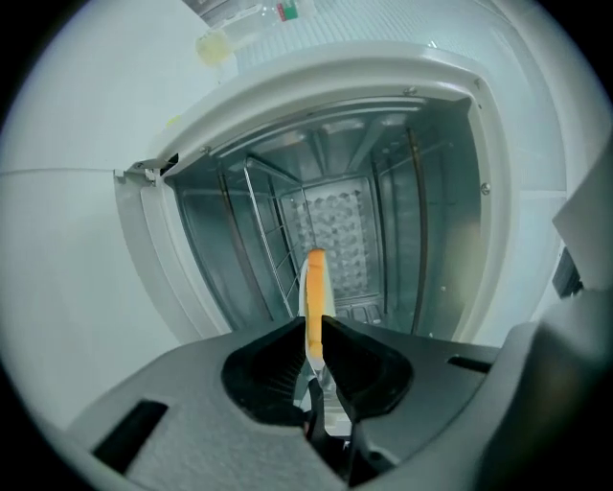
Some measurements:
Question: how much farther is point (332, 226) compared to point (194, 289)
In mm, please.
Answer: 193

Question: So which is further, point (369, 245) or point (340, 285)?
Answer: point (340, 285)

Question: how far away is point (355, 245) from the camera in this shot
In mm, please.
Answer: 303

